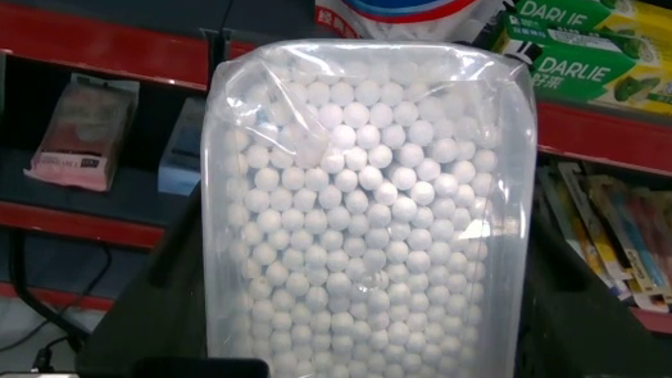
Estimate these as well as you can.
Straight-line distance, the point at (66, 195) to the point at (172, 7)? In inches, please. No need to be exact. Number only. 20
At what distance from the camera does the point at (390, 14) appear? In inches, please. No need to be exact. Number only. 11
What's the front-to-back distance from the point at (421, 10) to the point at (258, 3), relative to the camera? In inches, please. No need to be exact. Number only. 2
camera to the point at (172, 7) distance pls
In inches, please. No need to be exact. Number only. 12
Find the depth of the point at (134, 185). In inches, please. No need to be exact. Number only. 27
whether the point at (48, 286) is farther from the viewer than the point at (66, 195) Yep.
If you measured straight from the point at (258, 3) to the point at (134, 185) with a ruler, what would you get? In inches, please. No need to be exact. Number only. 19
